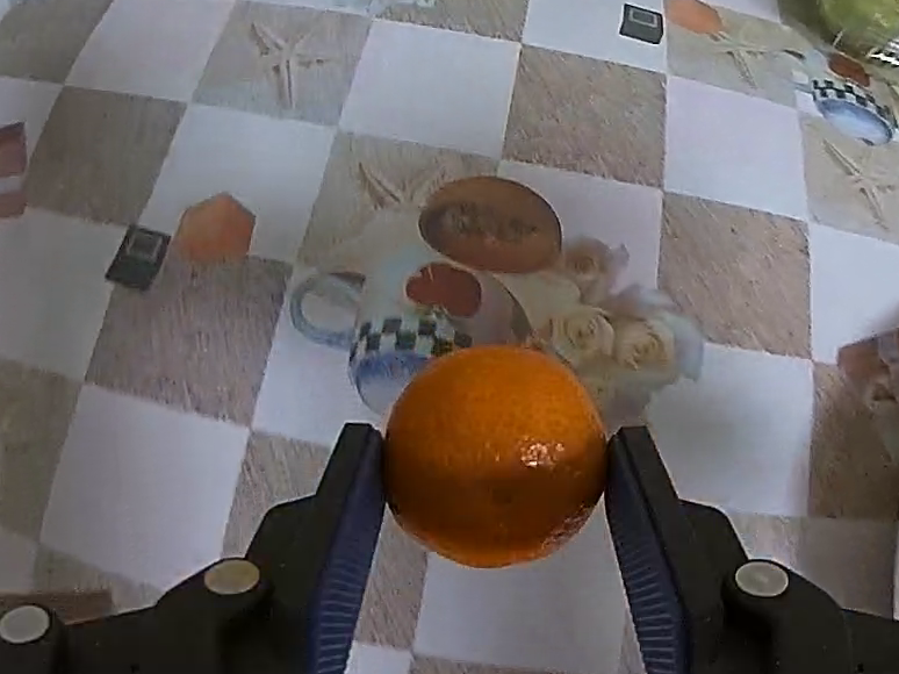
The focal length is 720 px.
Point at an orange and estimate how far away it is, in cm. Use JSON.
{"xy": [496, 441], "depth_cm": 10.9}
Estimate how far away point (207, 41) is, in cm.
29.4
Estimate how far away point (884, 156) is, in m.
0.31
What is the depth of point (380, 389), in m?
0.24
